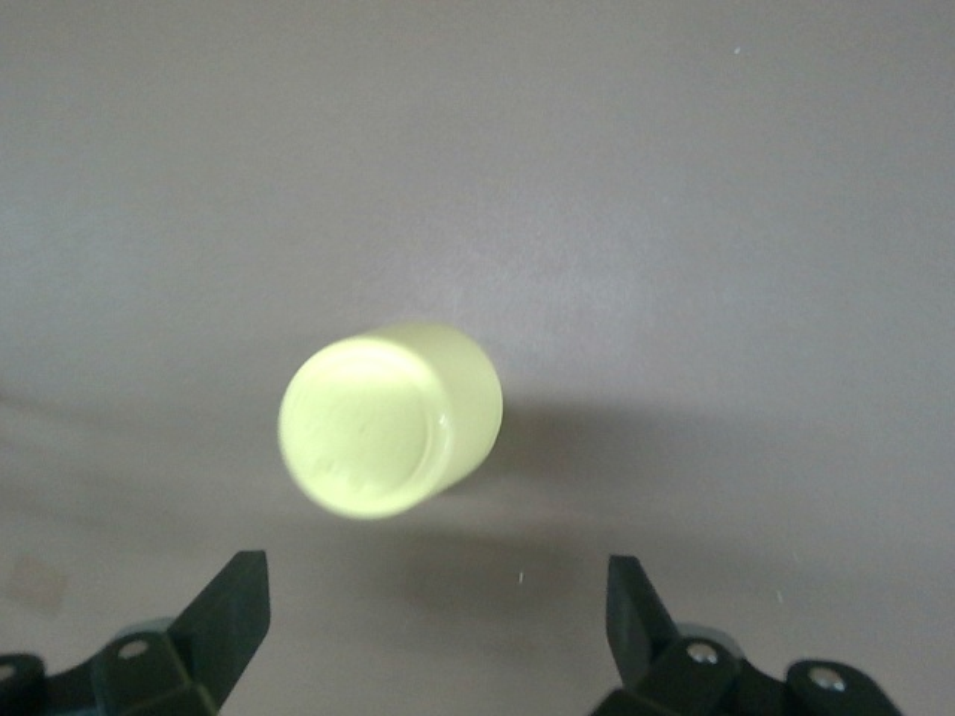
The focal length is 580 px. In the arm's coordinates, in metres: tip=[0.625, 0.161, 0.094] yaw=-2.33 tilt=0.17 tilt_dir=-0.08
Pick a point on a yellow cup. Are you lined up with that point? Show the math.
Yellow cup: pixel (390, 413)
Going straight down, the gripper lands at: (478, 497)
Offset right in the image ≈ -0.017 m
Offset up in the image ≈ 0.044 m
Image right, in the arm's axes = (cos(yaw), sin(yaw)) = (cos(-2.33), sin(-2.33)) = (-0.688, -0.725)
Image up, in the arm's axes = (-sin(yaw), cos(yaw)) = (0.725, -0.688)
Move = offset right × image right + offset up × image up = -0.017 × (-0.688, -0.725) + 0.044 × (0.725, -0.688) = (0.044, -0.018) m
Target = tip + move = (0.625, 0.161) + (0.044, -0.018) = (0.669, 0.143) m
Distance to move = √(0.044² + (-0.018)²) = 0.048 m
Lined up (within 0.02 m)? 0.048 ≥ 0.02, so no
